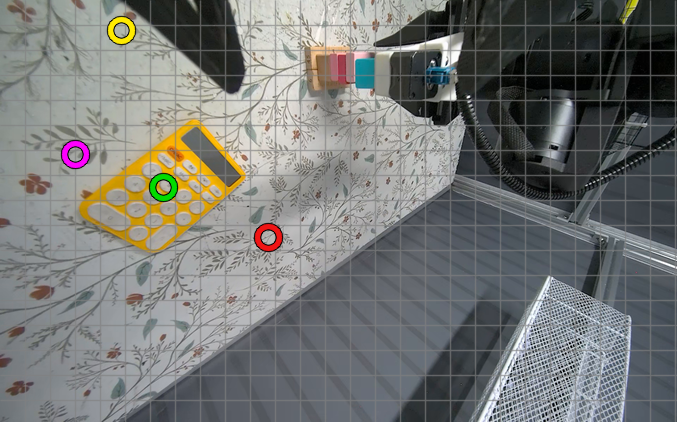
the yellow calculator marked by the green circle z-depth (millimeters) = 258
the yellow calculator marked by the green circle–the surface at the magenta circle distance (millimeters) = 67
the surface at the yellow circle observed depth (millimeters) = 207
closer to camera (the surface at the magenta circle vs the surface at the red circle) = surface at the magenta circle
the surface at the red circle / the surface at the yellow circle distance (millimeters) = 276
